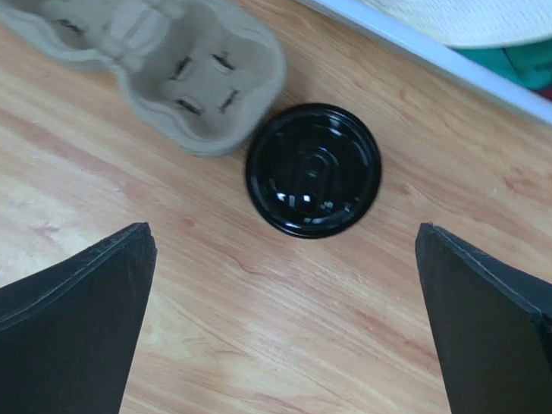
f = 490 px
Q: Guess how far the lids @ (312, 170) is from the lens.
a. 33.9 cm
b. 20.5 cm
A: a.
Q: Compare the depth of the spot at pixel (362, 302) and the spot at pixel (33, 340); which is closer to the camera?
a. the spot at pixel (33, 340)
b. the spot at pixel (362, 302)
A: a.
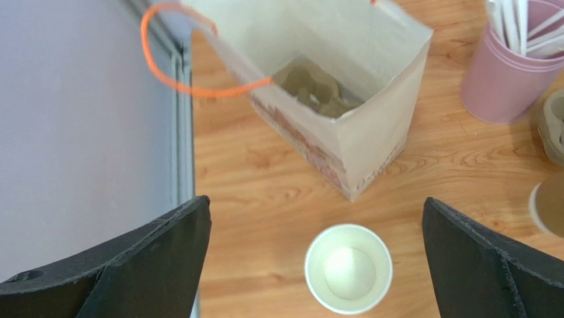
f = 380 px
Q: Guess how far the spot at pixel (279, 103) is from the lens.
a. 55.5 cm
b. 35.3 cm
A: b.
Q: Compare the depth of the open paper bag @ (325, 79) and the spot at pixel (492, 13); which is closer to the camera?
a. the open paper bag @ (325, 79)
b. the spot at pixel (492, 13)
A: b.
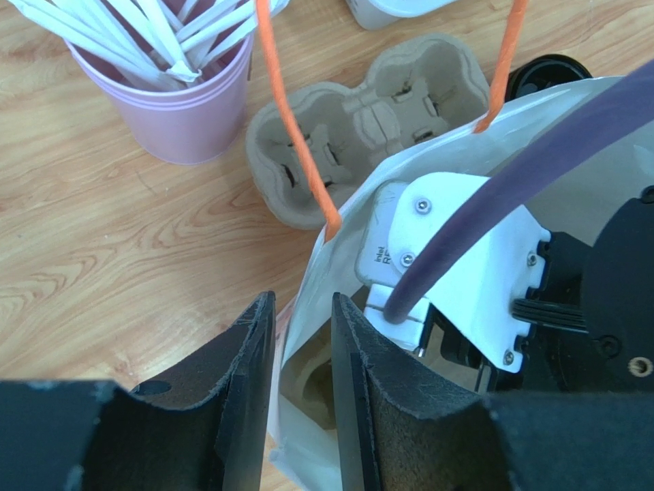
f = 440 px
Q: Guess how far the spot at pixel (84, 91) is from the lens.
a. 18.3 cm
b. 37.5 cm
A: b.
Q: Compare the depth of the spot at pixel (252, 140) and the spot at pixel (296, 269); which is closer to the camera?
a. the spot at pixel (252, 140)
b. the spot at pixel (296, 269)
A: a.
